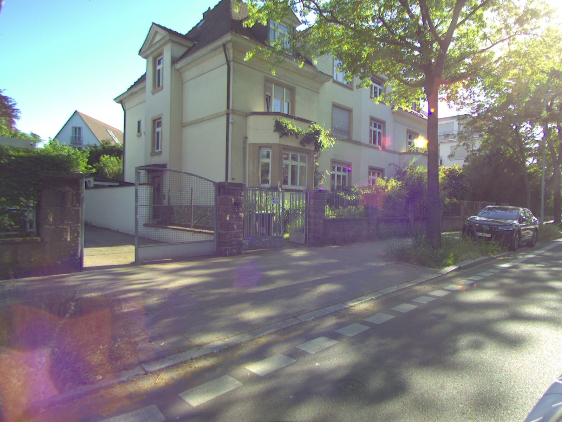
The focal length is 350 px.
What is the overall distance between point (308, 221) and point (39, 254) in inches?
286

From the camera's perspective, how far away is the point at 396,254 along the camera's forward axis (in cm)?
947

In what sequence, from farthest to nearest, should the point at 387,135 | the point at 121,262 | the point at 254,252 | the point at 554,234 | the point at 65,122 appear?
1. the point at 65,122
2. the point at 387,135
3. the point at 554,234
4. the point at 254,252
5. the point at 121,262

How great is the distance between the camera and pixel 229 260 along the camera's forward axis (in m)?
8.12

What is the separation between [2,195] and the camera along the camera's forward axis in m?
5.74

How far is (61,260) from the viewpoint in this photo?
6.36 m

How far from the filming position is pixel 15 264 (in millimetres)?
5913

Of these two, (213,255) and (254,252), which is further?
(254,252)

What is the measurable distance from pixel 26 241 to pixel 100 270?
1.25m

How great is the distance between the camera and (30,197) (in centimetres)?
603

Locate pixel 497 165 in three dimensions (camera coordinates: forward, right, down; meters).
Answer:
(28.93, 18.20, -3.65)

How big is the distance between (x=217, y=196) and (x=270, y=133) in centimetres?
711

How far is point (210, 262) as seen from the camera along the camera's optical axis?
25.6ft

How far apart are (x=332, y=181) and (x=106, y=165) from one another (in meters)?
17.3

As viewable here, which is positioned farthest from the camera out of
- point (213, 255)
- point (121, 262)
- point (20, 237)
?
point (213, 255)

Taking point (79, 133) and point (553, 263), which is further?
point (79, 133)

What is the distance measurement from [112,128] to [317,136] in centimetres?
5895

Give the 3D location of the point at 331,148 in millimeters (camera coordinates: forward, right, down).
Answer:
(19754, 2855, -3388)

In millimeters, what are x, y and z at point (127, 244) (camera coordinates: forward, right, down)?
(10252, -4461, 938)

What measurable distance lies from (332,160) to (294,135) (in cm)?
477

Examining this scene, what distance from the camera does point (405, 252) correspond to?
30.9 feet

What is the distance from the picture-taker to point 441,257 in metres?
9.27

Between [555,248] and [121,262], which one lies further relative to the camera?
[555,248]
